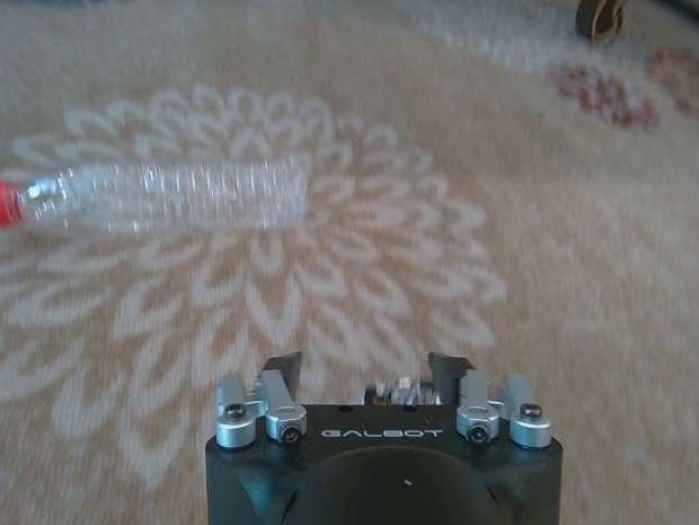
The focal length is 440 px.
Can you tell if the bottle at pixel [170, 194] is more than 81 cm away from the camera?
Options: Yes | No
No
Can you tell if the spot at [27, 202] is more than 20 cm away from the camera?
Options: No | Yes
Yes
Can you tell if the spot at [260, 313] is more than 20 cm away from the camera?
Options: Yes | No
Yes
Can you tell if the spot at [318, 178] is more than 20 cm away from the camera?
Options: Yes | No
Yes
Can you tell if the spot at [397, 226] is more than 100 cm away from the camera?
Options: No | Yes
No
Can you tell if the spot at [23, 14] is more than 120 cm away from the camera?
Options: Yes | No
No
